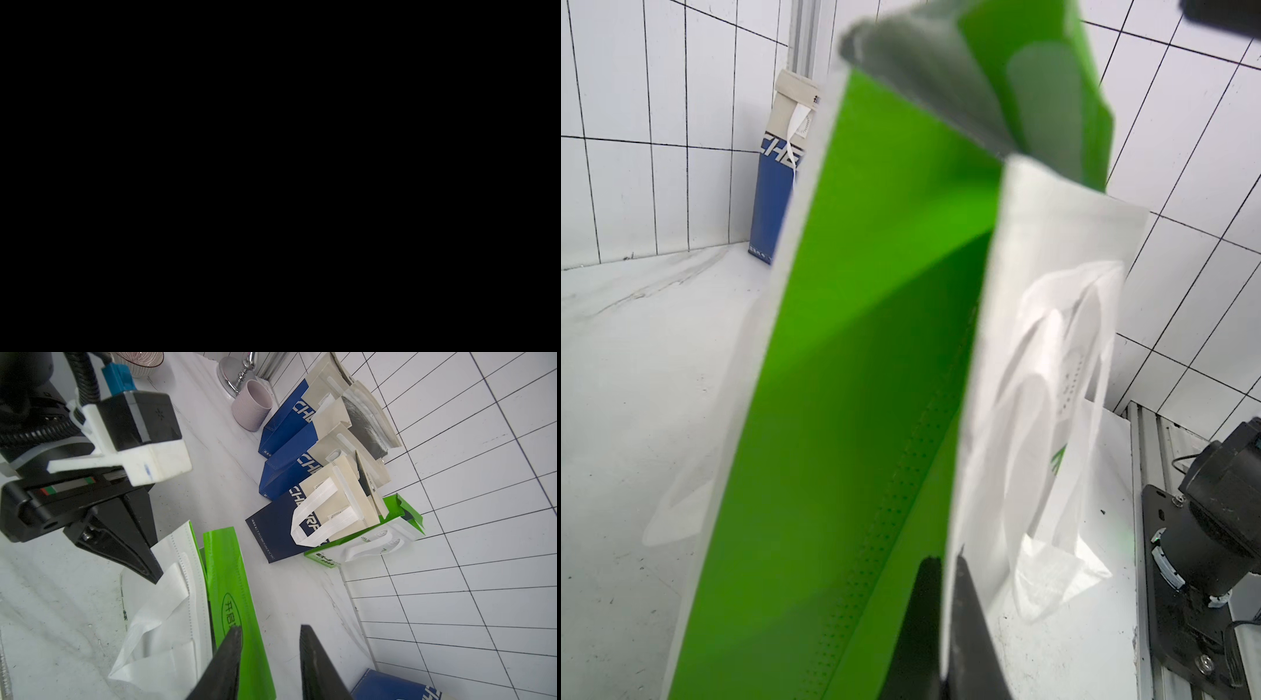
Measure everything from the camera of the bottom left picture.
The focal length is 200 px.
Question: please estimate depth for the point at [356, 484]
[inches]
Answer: 12.1 inches

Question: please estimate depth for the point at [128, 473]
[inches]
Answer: 5.0 inches

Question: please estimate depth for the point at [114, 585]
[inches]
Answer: 12.2 inches

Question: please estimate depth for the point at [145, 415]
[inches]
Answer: 4.5 inches

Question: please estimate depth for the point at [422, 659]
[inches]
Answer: 21.9 inches

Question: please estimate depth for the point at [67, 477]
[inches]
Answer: 5.5 inches

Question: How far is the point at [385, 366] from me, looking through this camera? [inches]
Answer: 20.4 inches

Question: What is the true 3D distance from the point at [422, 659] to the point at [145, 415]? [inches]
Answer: 31.3 inches

